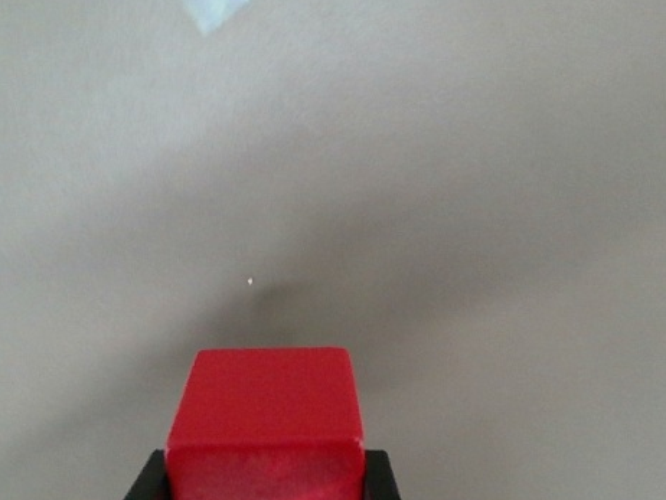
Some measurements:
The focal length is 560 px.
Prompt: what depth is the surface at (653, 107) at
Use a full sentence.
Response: The estimated depth of the surface at (653, 107) from the camera is 0.261 meters.

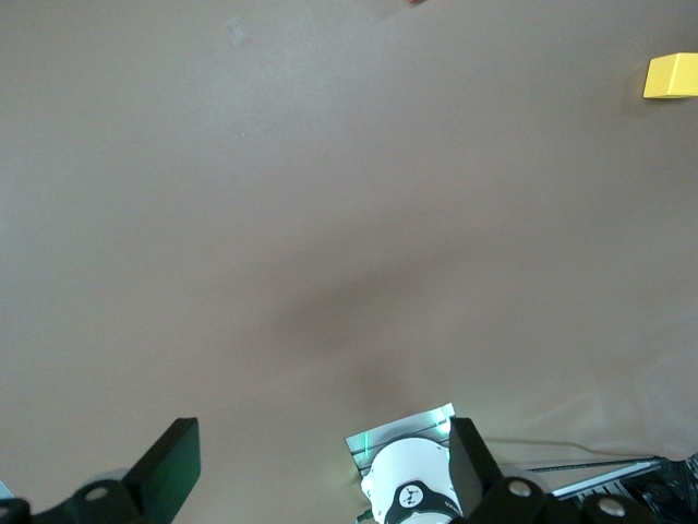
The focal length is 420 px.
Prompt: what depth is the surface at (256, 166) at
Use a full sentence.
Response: The estimated depth of the surface at (256, 166) from the camera is 0.587 meters.

